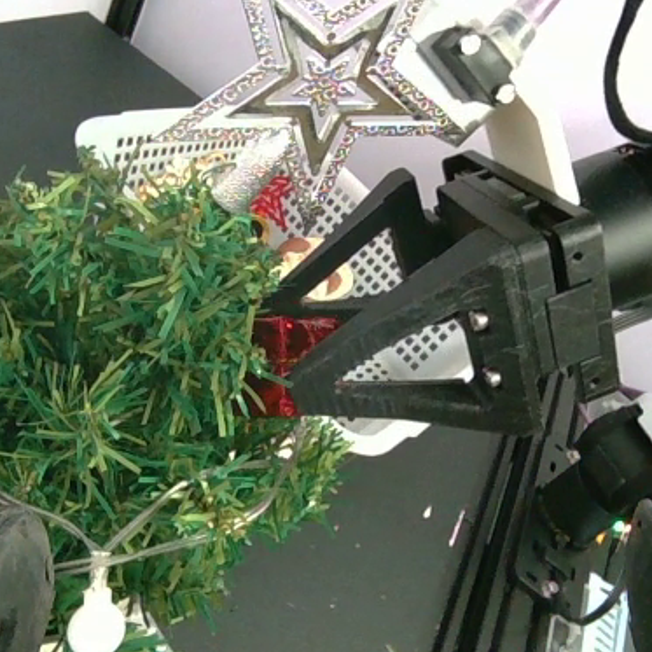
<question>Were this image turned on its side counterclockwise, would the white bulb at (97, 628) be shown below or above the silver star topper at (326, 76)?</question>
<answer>below</answer>
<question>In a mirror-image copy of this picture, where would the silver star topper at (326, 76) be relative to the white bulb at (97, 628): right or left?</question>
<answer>left</answer>
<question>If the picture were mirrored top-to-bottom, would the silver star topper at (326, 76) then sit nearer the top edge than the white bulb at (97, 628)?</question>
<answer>no</answer>
